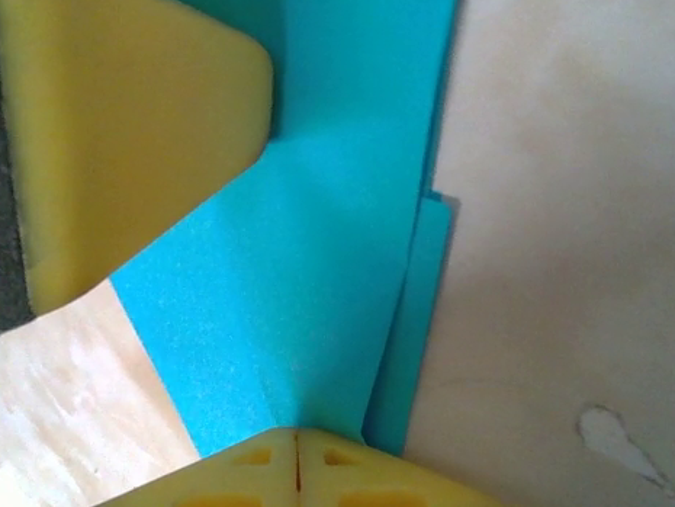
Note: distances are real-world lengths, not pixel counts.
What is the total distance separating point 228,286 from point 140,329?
1.16 inches

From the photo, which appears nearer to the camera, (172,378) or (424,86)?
(424,86)

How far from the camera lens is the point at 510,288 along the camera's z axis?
0.068m

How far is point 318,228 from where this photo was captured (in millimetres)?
80

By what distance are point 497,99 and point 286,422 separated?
60 millimetres

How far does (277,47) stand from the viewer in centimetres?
7.5

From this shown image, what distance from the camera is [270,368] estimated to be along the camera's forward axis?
0.092m

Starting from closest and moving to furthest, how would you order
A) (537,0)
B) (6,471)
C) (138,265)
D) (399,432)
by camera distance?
(537,0) < (399,432) < (138,265) < (6,471)

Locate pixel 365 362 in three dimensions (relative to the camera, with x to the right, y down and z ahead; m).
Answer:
(0.004, 0.015, 0.082)

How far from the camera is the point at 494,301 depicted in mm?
70

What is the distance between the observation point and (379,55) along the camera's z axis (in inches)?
2.69

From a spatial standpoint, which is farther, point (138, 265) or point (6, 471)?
point (6, 471)

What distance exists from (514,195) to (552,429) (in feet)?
0.093

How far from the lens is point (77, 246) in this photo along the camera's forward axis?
0.054 m

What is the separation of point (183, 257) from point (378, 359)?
0.039m

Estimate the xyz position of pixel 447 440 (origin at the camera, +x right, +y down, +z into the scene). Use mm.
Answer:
(15, 25, 79)

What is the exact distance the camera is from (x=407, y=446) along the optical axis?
8.4 cm

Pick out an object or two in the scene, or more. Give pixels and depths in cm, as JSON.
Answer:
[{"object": "paper", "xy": [336, 150], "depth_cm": 7.5}]
